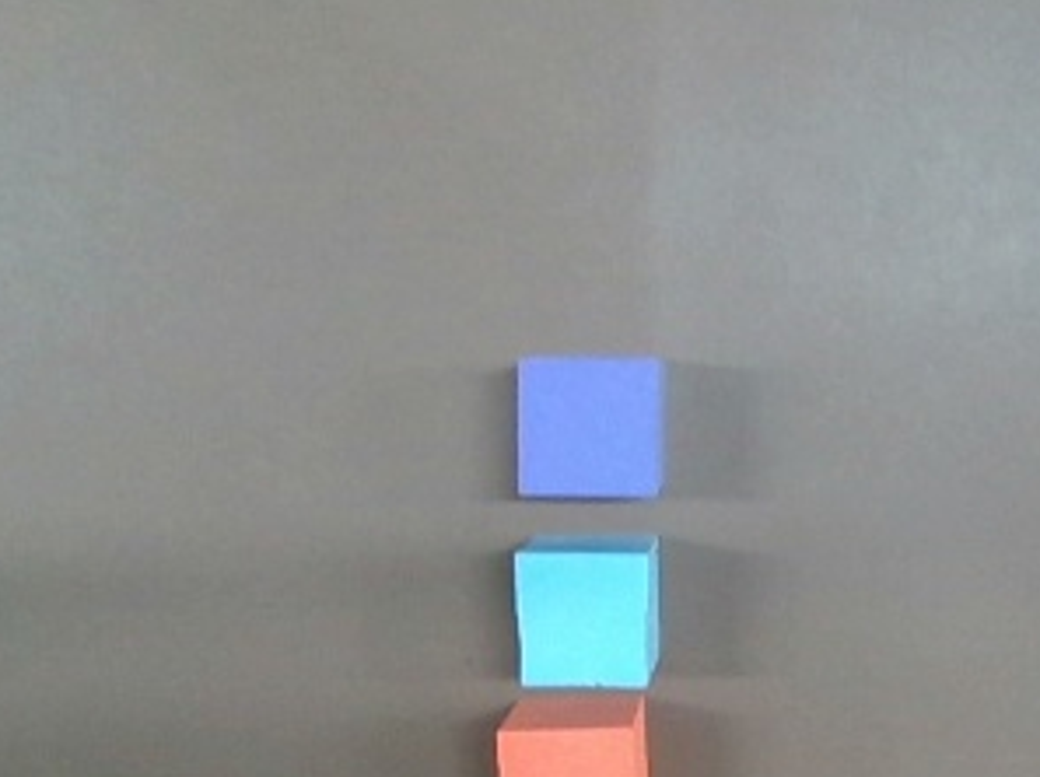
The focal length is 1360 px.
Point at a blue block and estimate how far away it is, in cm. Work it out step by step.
Location: (583, 586)
Opposite edges: (586, 537), (586, 687)
Apparent size = 687 − 537 = 150 px
Real size ≈ 6.7 cm
Distance from the camera = focal length × real size / apparent size = 1360 × 6.7 / 150 = 60.7 cm
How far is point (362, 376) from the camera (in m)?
0.650
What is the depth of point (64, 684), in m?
0.680
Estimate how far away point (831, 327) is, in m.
0.638
